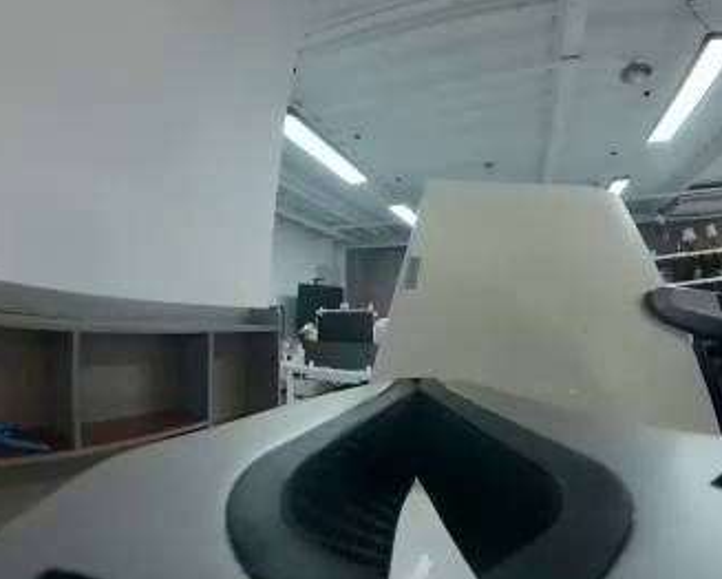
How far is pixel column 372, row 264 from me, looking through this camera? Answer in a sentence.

It's 5.4m away.

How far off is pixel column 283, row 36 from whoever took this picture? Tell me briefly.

1.2m or so.

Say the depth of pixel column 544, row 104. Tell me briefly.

Approximately 2.2m.

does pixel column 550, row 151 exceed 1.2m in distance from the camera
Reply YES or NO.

YES

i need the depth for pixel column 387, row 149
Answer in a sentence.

I'd say 3.2m.

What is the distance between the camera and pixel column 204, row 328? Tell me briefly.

Looks like 0.8m.

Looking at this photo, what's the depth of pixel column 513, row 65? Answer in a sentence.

I'd estimate 1.7m.

